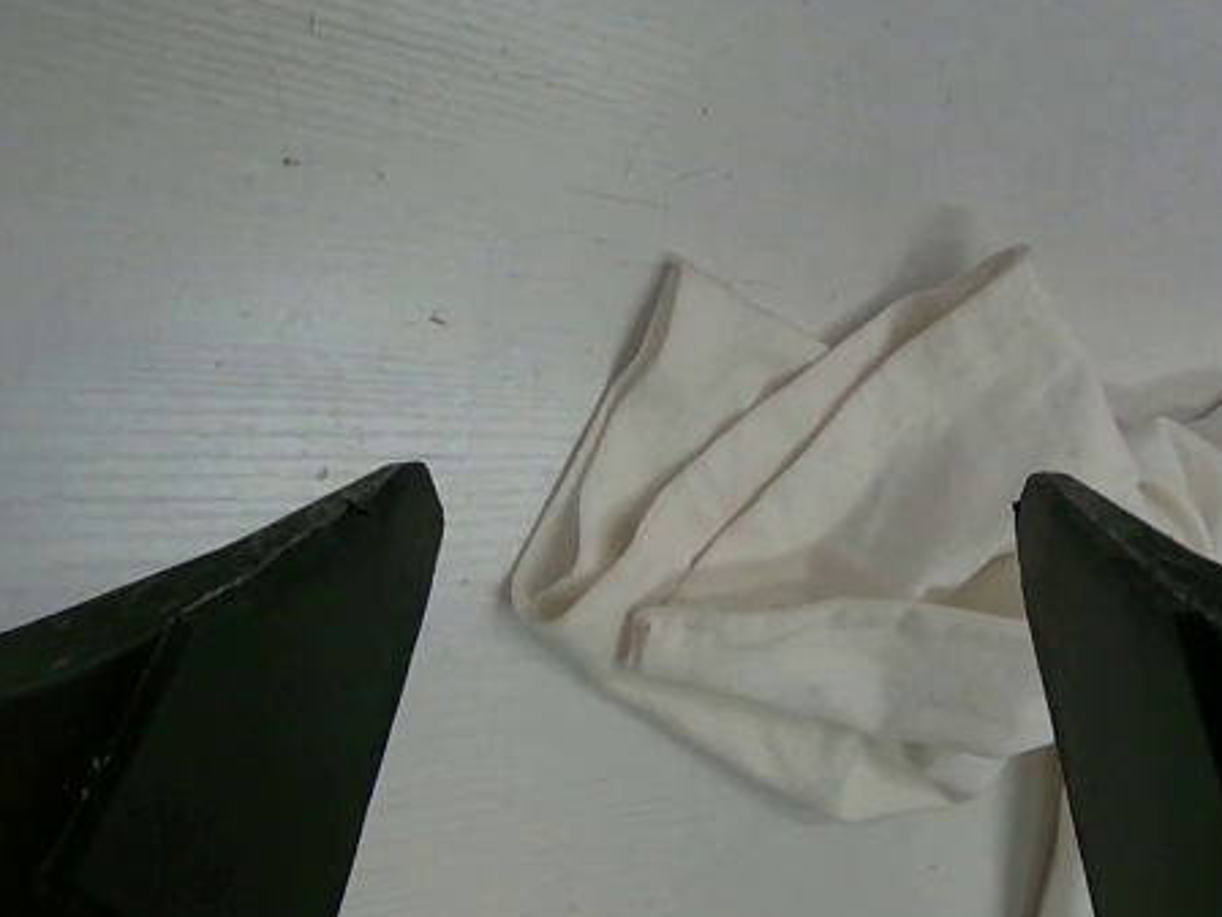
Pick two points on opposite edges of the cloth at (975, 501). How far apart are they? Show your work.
Actual span ≈ 18.6 cm
Endpoints: (874, 818), (1044, 290)
Apparent span = √((1044 - 874)² + (818 - 290)²) = 555 px
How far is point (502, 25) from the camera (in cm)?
24.2
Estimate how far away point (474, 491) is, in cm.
26.4
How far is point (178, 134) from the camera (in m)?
0.209
